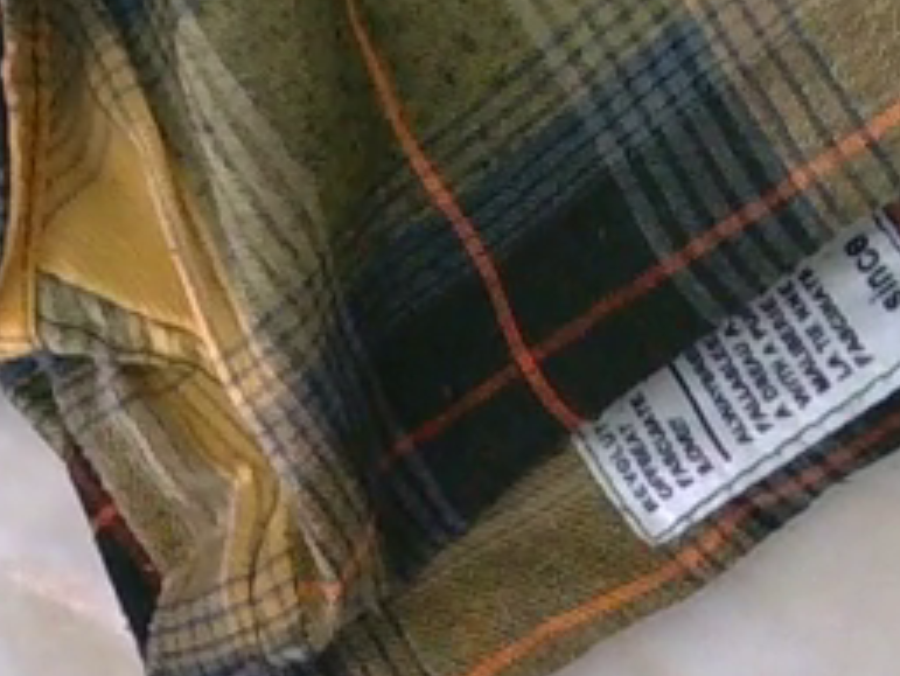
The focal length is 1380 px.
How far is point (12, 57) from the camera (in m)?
0.18
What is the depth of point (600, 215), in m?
0.17
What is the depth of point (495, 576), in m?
0.20
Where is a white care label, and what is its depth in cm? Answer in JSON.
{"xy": [775, 376], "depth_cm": 17.9}
